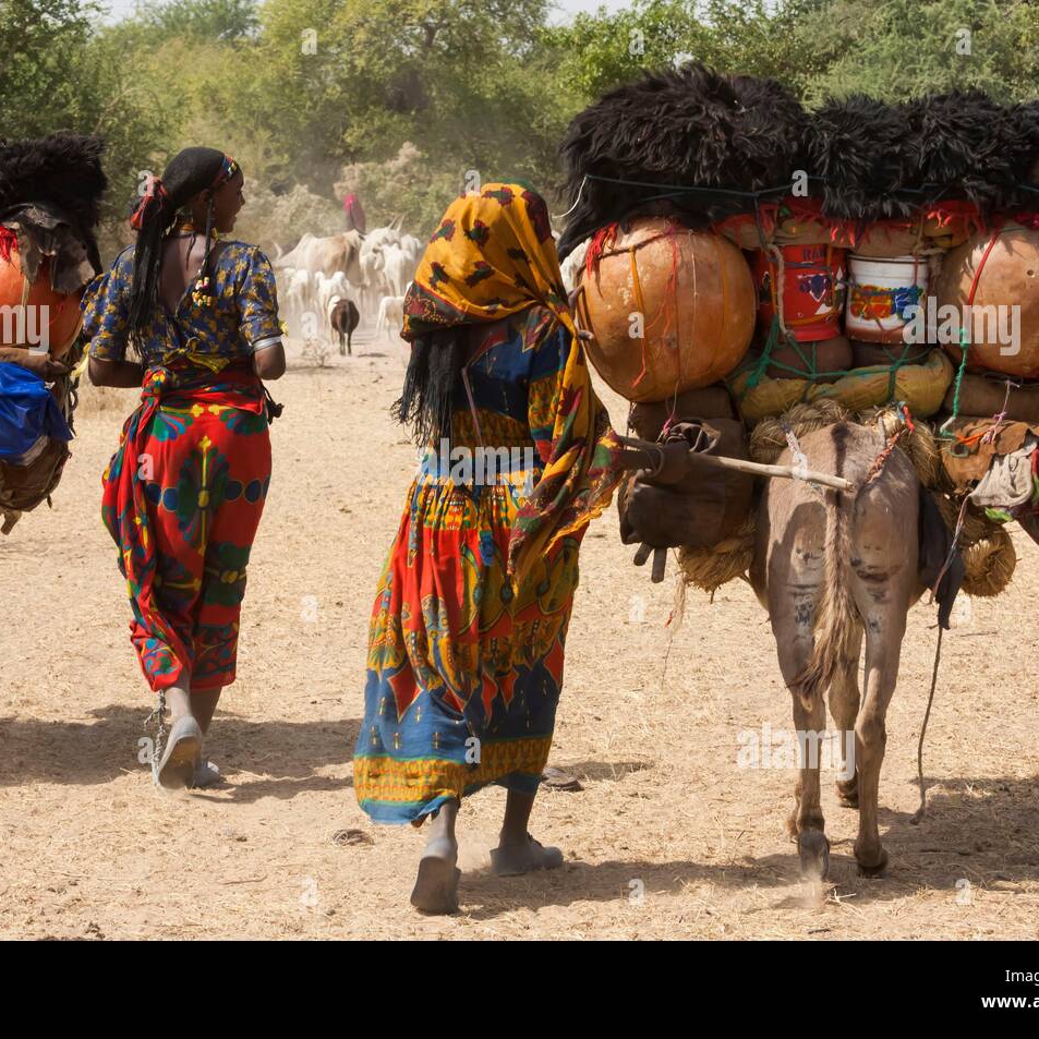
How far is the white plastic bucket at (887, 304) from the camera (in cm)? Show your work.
Edges: (887, 257), (887, 344)
Physical size ≈ 27.7 cm
Apparent size = 344 − 257 = 87 px
Focal length ≈ 1590 px
Distance = focal length × physical size ÷ apparent size = 1590 × 27.7 ÷ 87 = 506.2 cm
